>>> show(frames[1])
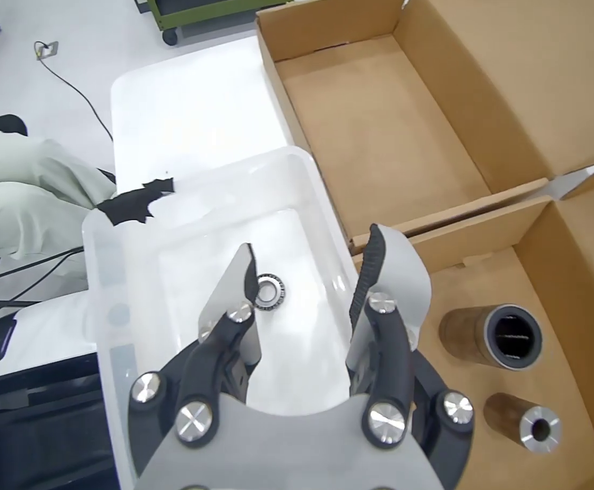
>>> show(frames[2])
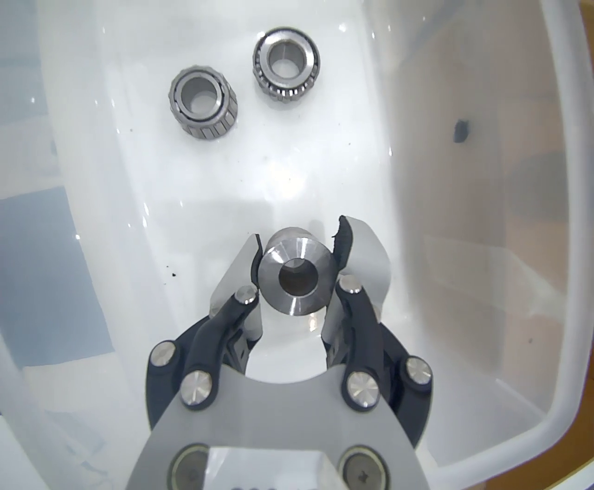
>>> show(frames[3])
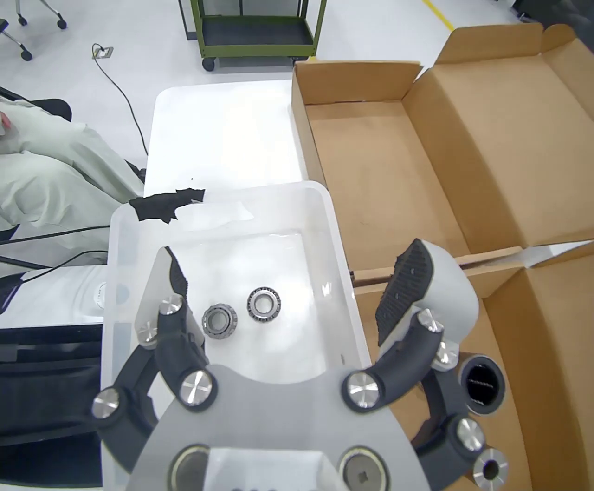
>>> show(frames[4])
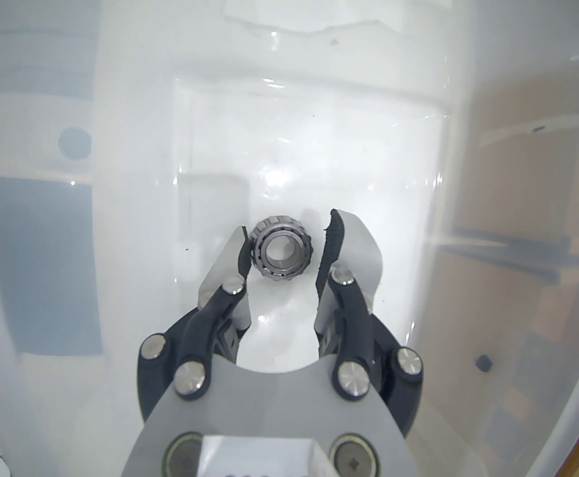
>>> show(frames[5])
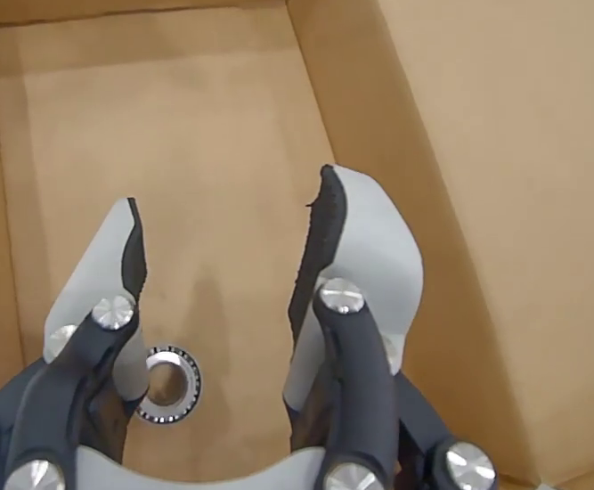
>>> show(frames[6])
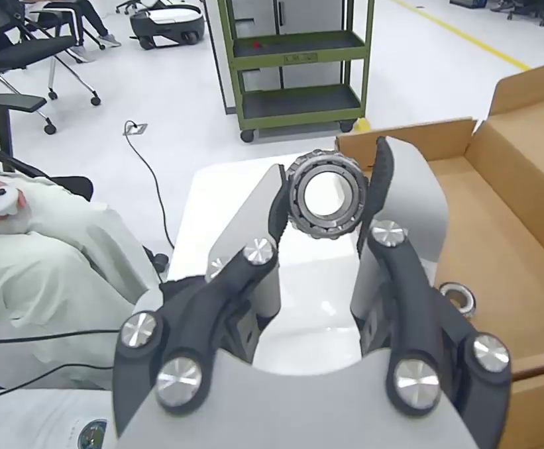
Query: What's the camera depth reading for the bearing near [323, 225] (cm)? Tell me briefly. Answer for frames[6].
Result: Roughly 12.3 centimeters from the viewpoint.
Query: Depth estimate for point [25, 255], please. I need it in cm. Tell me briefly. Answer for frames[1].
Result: 46.7 centimeters or so.
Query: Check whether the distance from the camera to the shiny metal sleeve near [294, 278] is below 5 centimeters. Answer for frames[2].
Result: No
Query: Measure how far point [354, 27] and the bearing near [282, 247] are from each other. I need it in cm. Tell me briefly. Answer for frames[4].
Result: Somewhere around 13.7 centimeters.
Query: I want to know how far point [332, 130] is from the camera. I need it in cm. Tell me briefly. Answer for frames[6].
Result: Roughly 159.0 centimeters.
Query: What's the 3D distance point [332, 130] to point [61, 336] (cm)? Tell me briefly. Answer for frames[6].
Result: approx 136.7 centimeters
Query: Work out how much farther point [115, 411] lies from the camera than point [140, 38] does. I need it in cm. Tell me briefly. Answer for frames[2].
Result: Point [115, 411] sits 3.8 centimeters further back.
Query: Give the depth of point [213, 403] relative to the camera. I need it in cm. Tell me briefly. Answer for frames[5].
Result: Close to 22.2 centimeters.
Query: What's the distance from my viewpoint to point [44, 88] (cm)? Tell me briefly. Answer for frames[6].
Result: The depth is 235.4 centimeters.
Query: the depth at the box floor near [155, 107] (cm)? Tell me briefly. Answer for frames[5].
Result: The depth is 23.7 centimeters.
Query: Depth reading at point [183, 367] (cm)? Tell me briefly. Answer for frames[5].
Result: It's about 20.7 centimeters away.
